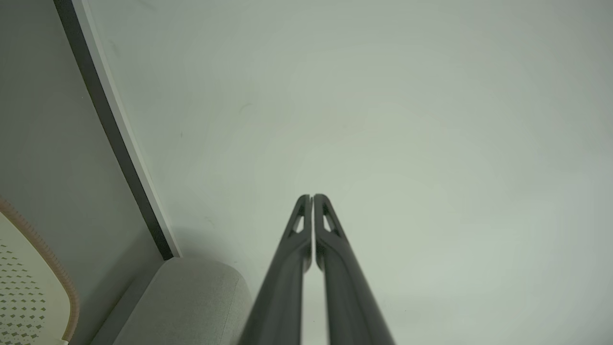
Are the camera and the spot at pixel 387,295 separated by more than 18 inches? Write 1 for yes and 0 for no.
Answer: 1
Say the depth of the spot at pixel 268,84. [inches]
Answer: 21.0
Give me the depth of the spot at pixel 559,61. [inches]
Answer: 19.5
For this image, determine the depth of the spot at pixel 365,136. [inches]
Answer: 23.7
